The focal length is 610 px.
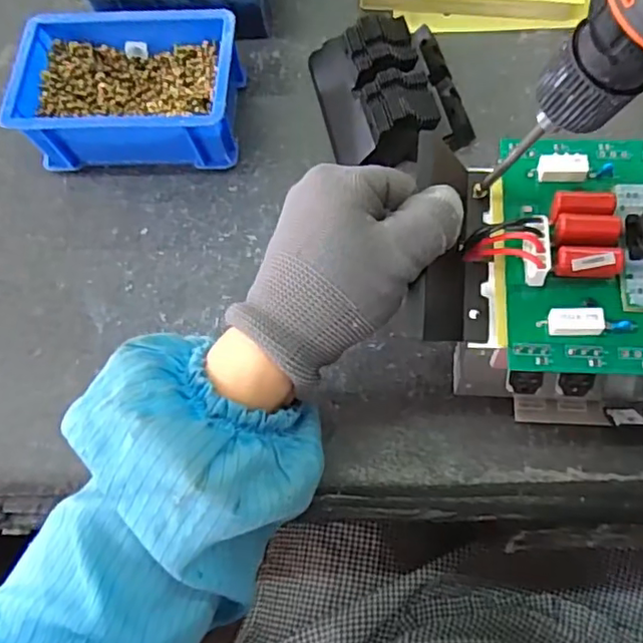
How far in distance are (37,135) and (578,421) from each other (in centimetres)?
38.4

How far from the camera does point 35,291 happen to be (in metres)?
0.409

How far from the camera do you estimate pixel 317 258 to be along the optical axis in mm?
251

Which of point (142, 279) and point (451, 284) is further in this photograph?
point (142, 279)

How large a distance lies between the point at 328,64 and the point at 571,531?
355 millimetres

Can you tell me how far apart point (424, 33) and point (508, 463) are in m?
0.318

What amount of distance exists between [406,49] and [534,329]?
25.0cm

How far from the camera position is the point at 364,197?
0.855 feet

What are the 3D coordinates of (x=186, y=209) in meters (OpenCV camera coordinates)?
(-0.094, -0.078, 0.427)

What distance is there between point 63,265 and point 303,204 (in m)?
0.222

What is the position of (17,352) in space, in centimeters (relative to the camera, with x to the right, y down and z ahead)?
(-19.0, 1.9, 39.5)

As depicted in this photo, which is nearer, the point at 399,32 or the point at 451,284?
the point at 451,284

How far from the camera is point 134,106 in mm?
437

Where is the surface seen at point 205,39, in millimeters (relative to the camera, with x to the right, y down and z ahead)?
(-83, -202, 432)

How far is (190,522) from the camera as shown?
24.5 centimetres

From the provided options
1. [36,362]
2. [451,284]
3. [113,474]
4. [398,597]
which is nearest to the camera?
[113,474]

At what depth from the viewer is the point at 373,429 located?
1.170 ft

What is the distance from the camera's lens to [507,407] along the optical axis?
1.155 feet

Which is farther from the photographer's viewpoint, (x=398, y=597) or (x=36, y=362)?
(x=398, y=597)

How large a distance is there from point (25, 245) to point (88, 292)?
6.1 centimetres

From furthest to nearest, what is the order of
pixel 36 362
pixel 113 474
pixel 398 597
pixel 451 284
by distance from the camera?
pixel 398 597
pixel 36 362
pixel 451 284
pixel 113 474

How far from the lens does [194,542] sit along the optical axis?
0.246 metres

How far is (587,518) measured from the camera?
337mm
